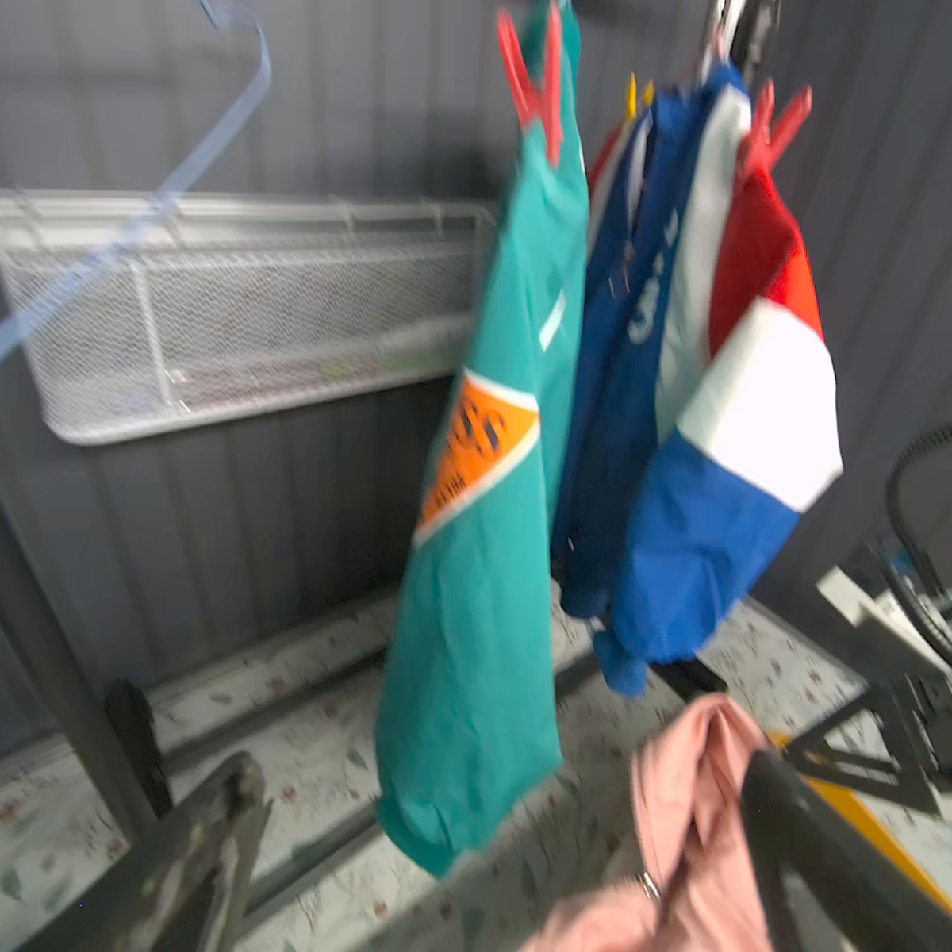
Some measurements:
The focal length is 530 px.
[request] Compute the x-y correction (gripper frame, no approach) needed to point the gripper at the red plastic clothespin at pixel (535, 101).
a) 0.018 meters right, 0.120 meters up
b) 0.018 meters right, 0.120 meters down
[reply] a)
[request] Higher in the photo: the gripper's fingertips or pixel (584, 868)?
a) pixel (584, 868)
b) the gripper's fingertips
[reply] b)
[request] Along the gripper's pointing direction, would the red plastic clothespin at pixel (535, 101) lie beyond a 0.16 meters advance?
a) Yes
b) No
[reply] a)
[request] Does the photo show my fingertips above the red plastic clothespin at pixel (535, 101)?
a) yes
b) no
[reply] b)
